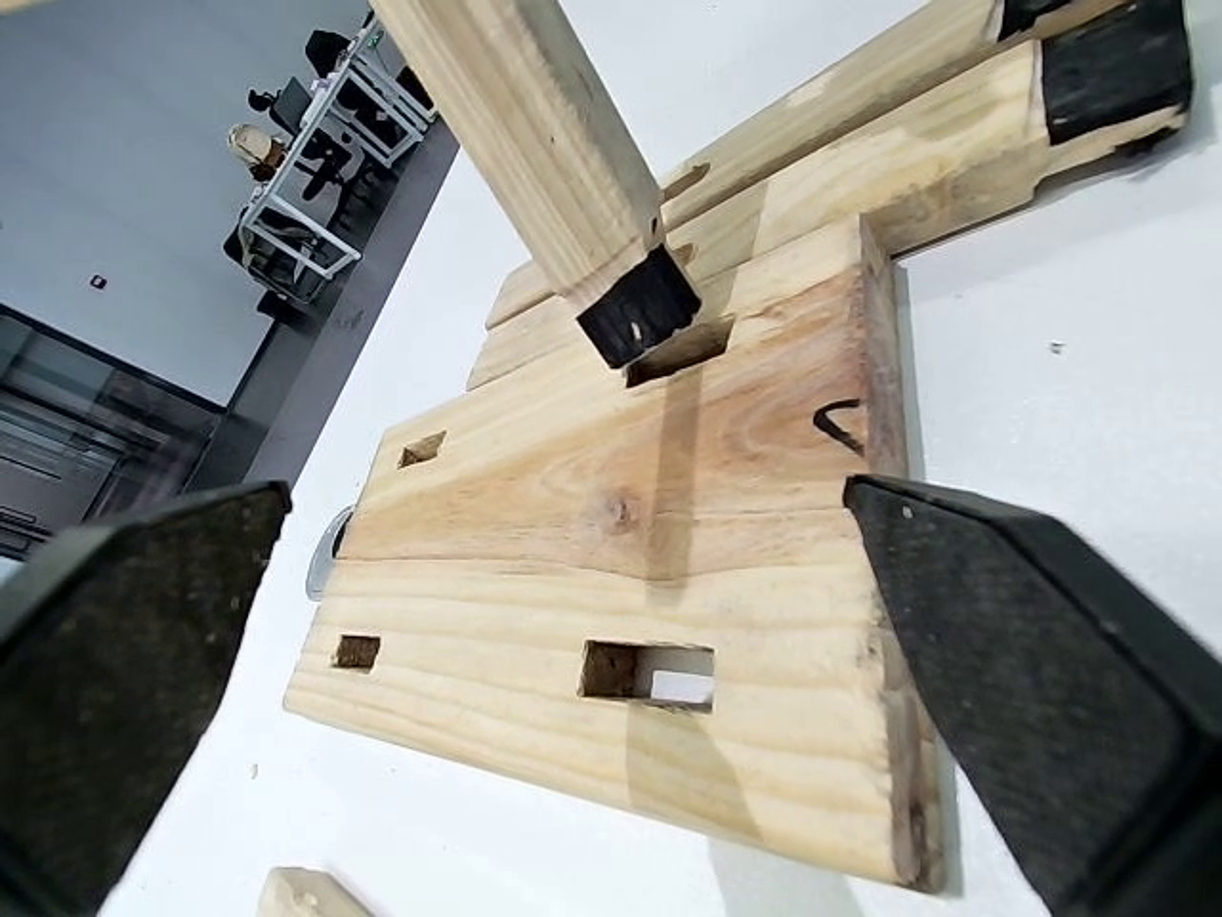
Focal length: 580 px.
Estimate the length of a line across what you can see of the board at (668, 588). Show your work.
Real size ~ 14.9 cm
Edge pixels: (607, 802), (763, 257)
Apparent size = sqrt((763 - 607)**2 + (802 - 257)**2) = 567 px
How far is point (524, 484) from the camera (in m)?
0.201
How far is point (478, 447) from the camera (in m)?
0.236
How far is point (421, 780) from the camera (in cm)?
21.2
